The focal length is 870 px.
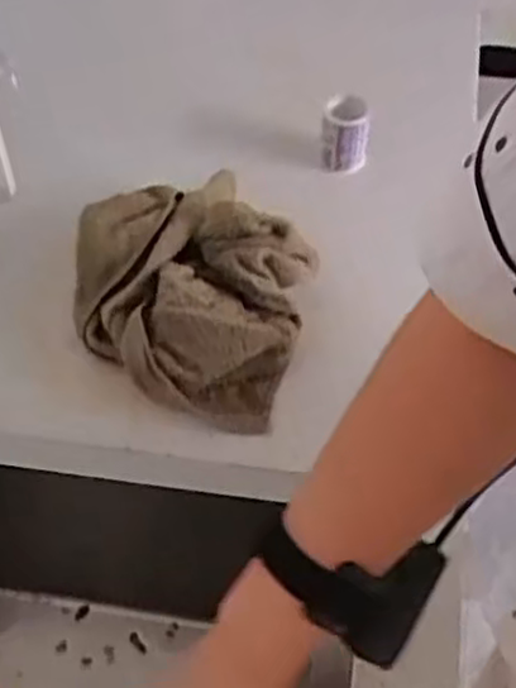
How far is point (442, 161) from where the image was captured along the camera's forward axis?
2.843ft

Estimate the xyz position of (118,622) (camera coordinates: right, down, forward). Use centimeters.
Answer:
(-11.7, 23.3, 70.2)

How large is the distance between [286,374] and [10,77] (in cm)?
33.9

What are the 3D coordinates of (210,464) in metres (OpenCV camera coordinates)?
(-0.032, 0.081, 0.575)

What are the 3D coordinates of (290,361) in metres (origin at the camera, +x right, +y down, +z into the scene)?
(0.021, 0.013, 0.609)

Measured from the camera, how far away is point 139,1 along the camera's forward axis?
954 mm

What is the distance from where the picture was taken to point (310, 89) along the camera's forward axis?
82.8 cm

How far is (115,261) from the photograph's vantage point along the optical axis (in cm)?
63.1

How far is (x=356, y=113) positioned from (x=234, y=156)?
0.113 m

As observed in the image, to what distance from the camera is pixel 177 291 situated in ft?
1.976

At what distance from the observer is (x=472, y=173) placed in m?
0.315

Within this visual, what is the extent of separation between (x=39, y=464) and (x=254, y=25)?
61.0 centimetres

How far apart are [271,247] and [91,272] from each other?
129 mm

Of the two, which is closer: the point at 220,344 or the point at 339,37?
the point at 220,344

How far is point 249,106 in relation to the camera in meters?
0.793

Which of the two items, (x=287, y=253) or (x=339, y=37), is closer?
(x=287, y=253)

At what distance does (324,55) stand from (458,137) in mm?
148

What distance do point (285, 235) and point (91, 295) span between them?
0.143 metres

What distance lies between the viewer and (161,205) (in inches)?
25.20

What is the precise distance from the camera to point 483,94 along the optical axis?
2.913ft
